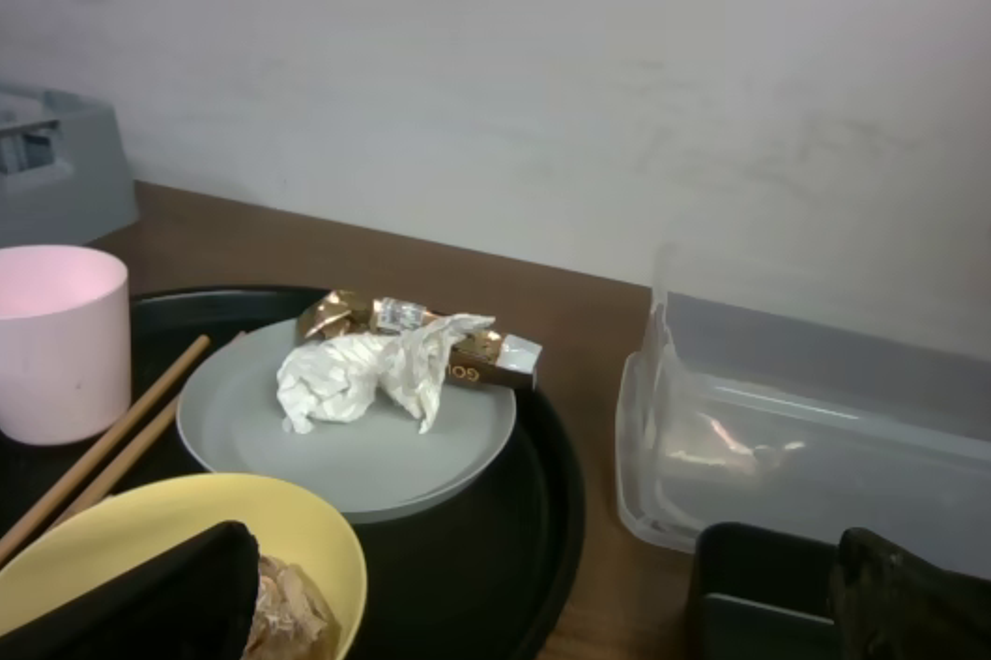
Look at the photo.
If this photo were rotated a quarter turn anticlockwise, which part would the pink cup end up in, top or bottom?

bottom

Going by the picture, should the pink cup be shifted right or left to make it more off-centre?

left

